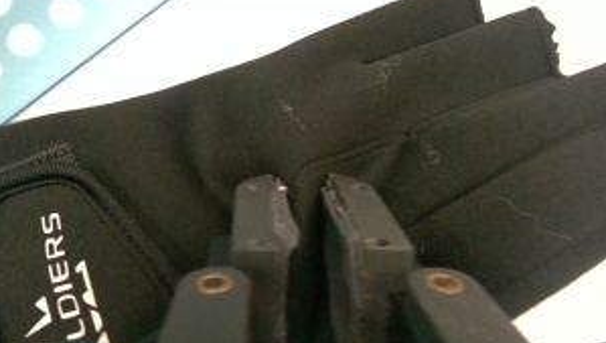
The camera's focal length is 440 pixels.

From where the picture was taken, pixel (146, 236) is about 3.8 inches away.
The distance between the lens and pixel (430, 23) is 4.7 inches.
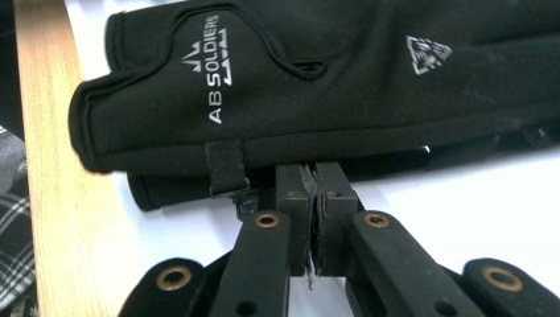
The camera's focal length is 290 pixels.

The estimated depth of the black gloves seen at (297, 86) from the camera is 4.5 inches.
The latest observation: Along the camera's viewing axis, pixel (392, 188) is 5.6 inches out.
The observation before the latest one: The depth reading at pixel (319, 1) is 6.1 inches.
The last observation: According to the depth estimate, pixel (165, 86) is 5.0 inches from the camera.
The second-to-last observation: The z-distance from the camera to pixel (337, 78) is 4.2 inches.
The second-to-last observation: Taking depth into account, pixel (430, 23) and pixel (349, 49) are 0.9 inches apart.
